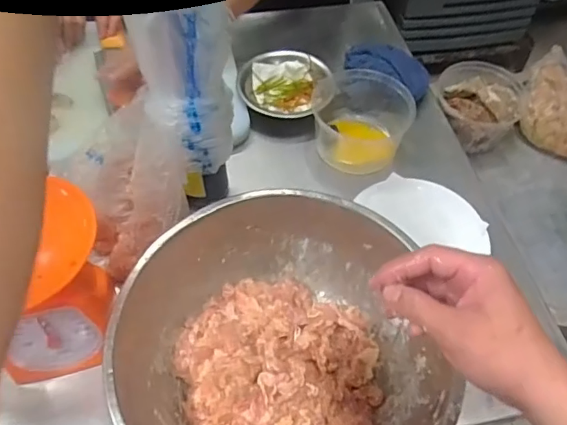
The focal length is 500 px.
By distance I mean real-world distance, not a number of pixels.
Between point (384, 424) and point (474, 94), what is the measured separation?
55.8 cm

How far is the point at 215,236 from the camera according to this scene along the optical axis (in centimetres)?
58.8

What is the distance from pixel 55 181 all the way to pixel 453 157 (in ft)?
1.813

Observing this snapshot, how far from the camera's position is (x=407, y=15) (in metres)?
1.811

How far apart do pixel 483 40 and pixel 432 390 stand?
5.688 feet

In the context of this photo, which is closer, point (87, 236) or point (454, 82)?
point (87, 236)

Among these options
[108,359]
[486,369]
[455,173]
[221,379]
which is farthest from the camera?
[455,173]

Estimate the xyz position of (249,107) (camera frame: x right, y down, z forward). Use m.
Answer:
(-0.053, -0.162, 0.777)

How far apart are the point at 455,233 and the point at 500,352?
0.377m

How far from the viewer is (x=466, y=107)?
812 millimetres

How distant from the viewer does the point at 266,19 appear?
3.058 feet

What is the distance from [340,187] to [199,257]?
0.901ft

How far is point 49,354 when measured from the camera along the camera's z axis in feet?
1.763

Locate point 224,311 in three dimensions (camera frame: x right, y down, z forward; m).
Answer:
(-0.067, 0.113, 0.571)

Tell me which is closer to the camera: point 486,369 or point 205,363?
point 486,369

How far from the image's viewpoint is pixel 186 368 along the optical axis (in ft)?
1.774

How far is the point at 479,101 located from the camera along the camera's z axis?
82.1cm

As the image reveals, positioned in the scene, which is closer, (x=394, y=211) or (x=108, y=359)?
(x=108, y=359)

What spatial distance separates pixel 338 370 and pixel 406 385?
0.077 meters

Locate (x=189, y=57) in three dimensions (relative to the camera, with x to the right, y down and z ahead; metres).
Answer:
(-0.095, -0.157, 0.508)

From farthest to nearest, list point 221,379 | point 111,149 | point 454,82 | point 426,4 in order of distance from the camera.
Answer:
1. point 426,4
2. point 454,82
3. point 111,149
4. point 221,379

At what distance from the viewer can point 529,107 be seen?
0.847m

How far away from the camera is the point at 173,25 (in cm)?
47.9
